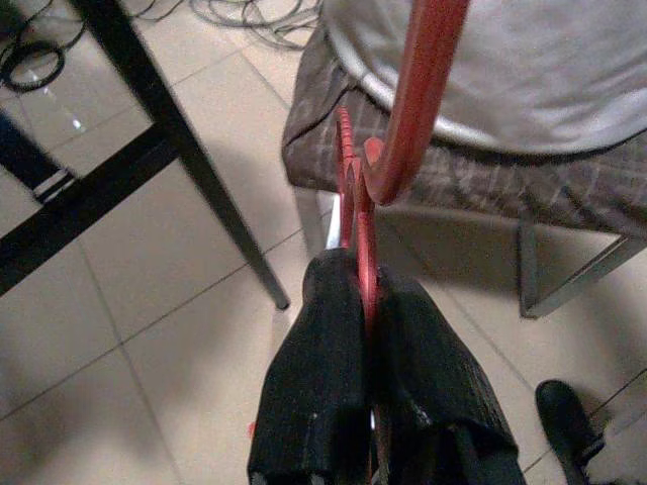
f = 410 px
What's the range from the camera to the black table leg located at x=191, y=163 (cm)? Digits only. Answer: 38.4
